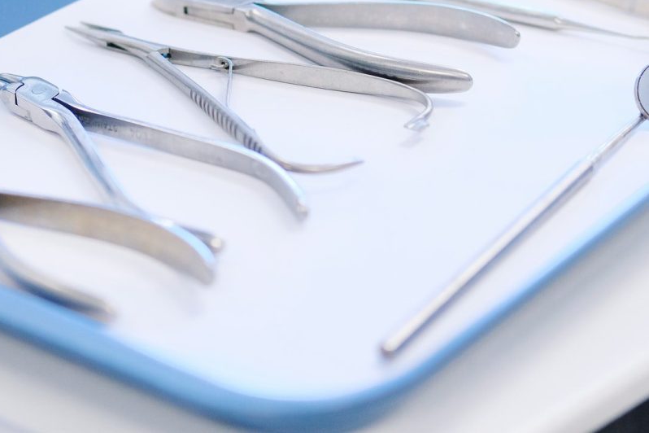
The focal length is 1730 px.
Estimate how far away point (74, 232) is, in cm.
56.2
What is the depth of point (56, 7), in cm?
74.5
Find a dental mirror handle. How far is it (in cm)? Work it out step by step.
Pixel: (507, 241)
Edges: (383, 353), (644, 116)
Apparent size = √((644 - 383)² + (353 - 116)²) = 353 px
Physical size ≈ 11.3 cm
Distance = focal length · physical size / apparent size = 1730 · 11.3 / 353 = 55.4 cm
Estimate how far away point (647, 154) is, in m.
0.608
